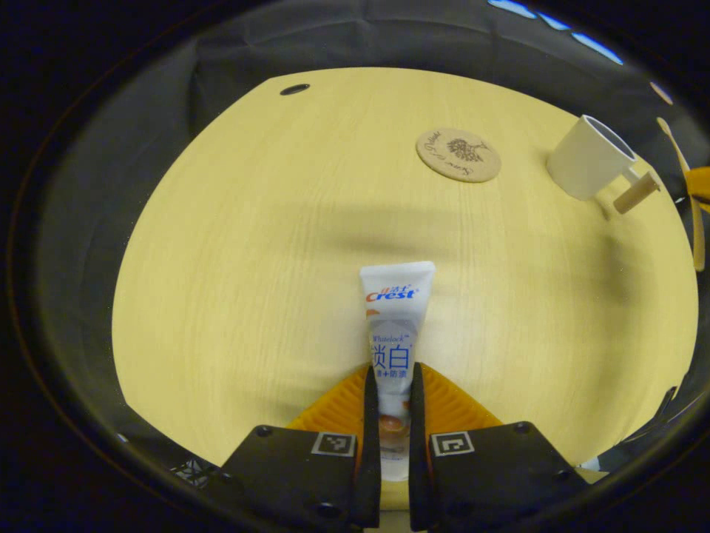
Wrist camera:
<question>Hey, which is nearer the camera, point [276, 118] or the coaster @ [458, 155]?</question>
<answer>coaster @ [458, 155]</answer>
<question>What's the depth to the table @ [246, 280] (m)?</question>
<answer>0.184</answer>
<question>Guess how far point [390, 118] is from the lens. In m, please.</question>
<answer>0.230</answer>
<question>Which is the far one, point [310, 200] or point [440, 369]?</question>
<answer>point [310, 200]</answer>
<question>Tell me the distance from the viewpoint to point [430, 360]. In m, please.</question>
<answer>0.148</answer>
<question>How far off is point [193, 218] from whoever took this picture (m)?</question>
<answer>0.208</answer>
<question>How far is point [574, 355] from where the picture was taken (m)?</question>
<answer>0.128</answer>
